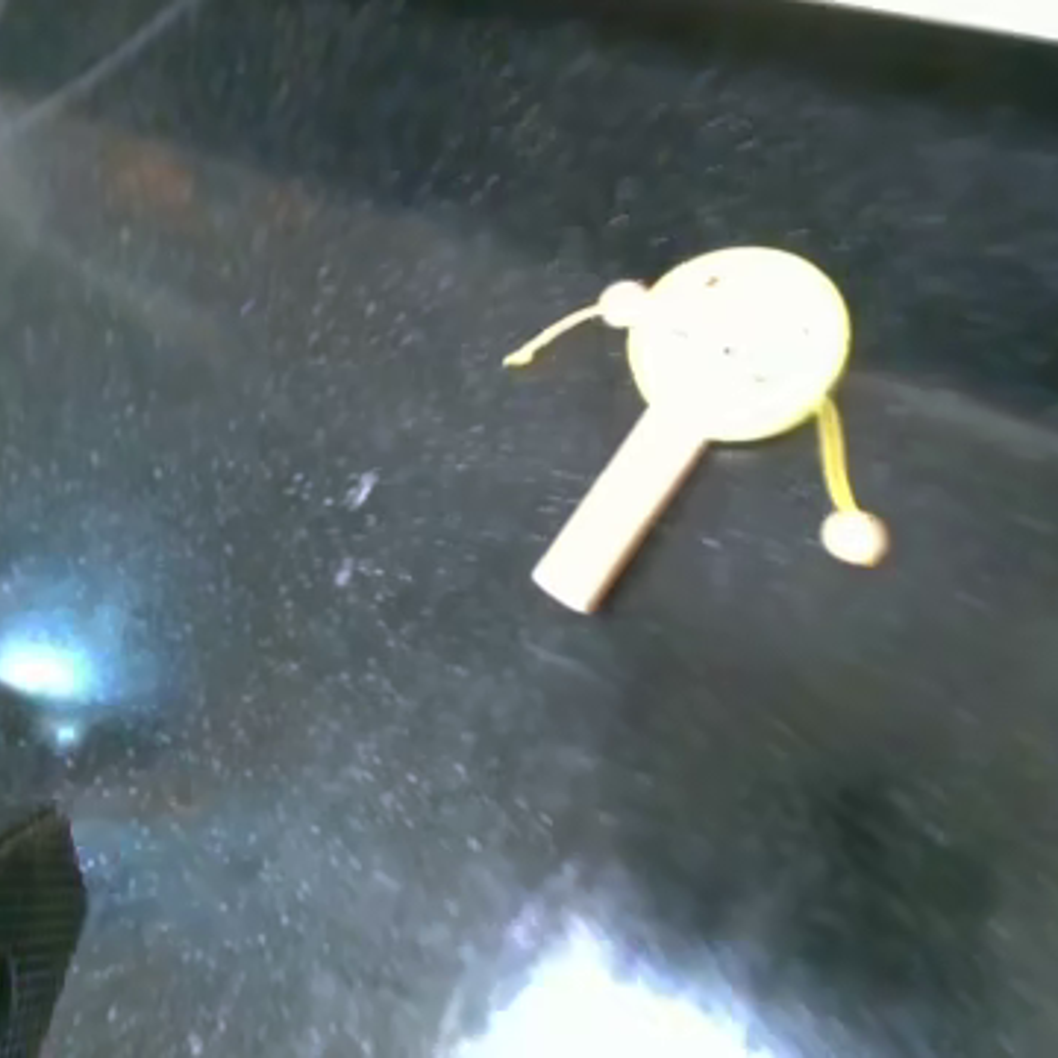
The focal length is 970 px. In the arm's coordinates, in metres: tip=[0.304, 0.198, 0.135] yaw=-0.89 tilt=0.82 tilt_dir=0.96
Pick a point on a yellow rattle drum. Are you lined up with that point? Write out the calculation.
Yellow rattle drum: at (706, 398)
Spot straight below the gripper: (701, 852)
Offset right in the image: about 0.005 m
Offset up in the image: about 0.104 m
Image right, in the arm's axes = (cos(yaw), sin(yaw)) = (cos(-0.89), sin(-0.89)) = (0.629, -0.777)
Image up, in the arm's axes = (-sin(yaw), cos(yaw)) = (0.777, 0.629)
Move = offset right * image right + offset up * image up = 0.005 * (0.629, -0.777) + 0.104 * (0.777, 0.629) = (0.084, 0.062) m
Target = tip + move = (0.304, 0.198) + (0.084, 0.062) = (0.388, 0.260) m
Length of the move = sqrt(0.084^2 + 0.062^2) = 0.104 m
Lined up (within 0.02 m)? 0.104 >= 0.02, so no
